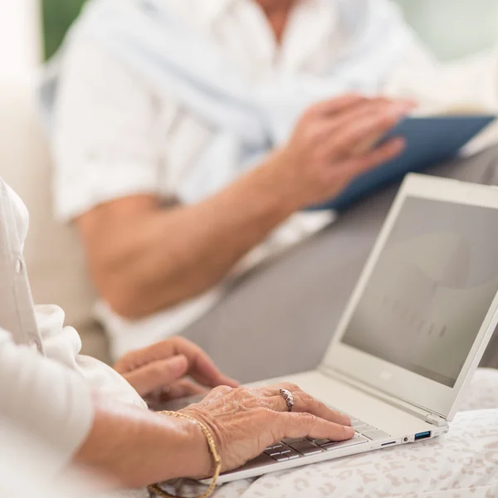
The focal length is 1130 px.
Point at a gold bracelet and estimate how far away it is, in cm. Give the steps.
Location: (211, 448)
Opposite edges: (178, 497), (202, 422)
Apparent size = √((202 - 178)² + (497 - 422)²) = 79 px
Actual size ≈ 7.0 cm
Depth = focal length × actual size / apparent size = 1130 × 7.0 / 79 = 100.1 cm
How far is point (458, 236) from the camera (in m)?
1.20
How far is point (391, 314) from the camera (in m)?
1.25
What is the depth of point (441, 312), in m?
1.18
